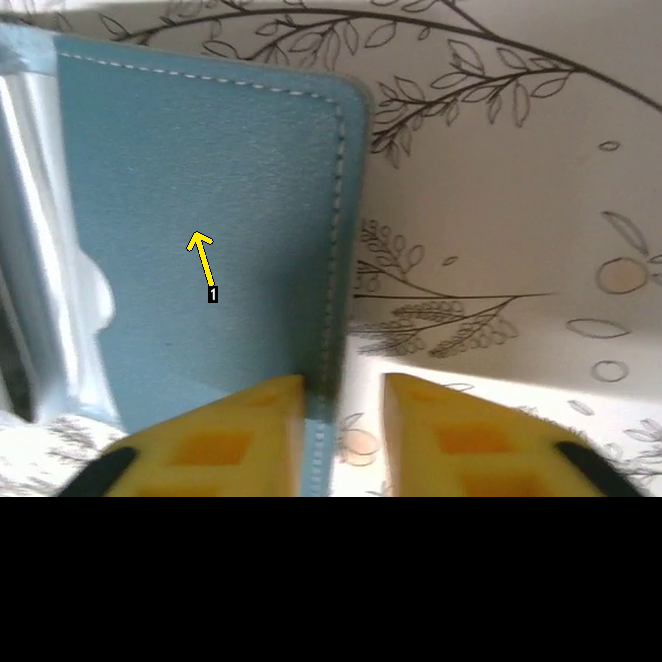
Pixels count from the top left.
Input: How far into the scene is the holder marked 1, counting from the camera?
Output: 3.6 in.
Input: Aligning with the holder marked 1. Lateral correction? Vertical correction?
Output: Left by 1.2 in; up by 1.2 in.
